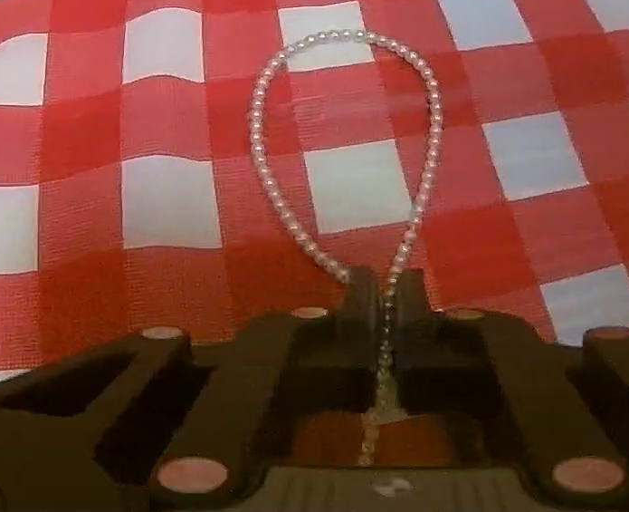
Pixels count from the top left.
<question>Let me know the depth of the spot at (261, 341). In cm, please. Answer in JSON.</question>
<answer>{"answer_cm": 9.8}</answer>
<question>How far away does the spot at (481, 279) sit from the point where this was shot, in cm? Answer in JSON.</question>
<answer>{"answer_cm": 17.8}</answer>
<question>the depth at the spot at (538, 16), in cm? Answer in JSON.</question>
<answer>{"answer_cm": 21.3}</answer>
